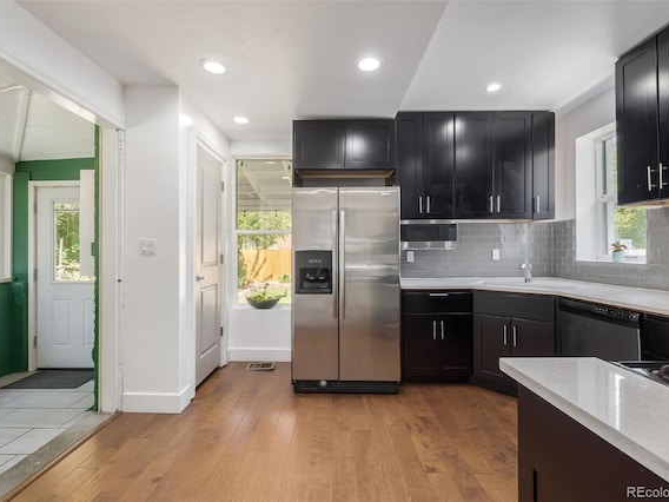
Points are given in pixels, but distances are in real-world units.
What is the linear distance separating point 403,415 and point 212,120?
10.0ft

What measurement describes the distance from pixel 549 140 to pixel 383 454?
3.19 meters

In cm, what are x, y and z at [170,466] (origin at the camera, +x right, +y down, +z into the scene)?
(-93, 122, 207)

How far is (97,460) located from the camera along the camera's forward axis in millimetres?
2119

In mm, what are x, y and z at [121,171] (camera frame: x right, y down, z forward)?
(-1596, -596, 2722)

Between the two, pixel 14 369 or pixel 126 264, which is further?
pixel 14 369

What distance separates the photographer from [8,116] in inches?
131

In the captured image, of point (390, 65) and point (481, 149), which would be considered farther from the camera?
point (481, 149)

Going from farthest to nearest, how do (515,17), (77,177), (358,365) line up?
(77,177) → (358,365) → (515,17)

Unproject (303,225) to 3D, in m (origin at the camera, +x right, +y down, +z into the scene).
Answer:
(-0.28, -0.22, 3.23)

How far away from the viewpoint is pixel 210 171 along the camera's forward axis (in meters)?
3.54

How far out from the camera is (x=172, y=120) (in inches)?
108

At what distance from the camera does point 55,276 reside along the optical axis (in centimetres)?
383

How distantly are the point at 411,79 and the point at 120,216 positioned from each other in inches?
92.0

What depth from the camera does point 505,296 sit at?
3167 millimetres

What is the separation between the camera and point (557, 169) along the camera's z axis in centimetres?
364

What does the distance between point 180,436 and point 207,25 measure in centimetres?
249

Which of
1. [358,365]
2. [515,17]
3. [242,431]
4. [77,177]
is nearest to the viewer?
[515,17]

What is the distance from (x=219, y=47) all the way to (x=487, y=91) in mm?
2167

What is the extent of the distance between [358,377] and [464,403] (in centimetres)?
87

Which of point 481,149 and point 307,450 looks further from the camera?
point 481,149

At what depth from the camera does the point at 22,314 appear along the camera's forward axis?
3.77 metres

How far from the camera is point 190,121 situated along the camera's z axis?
2.96m
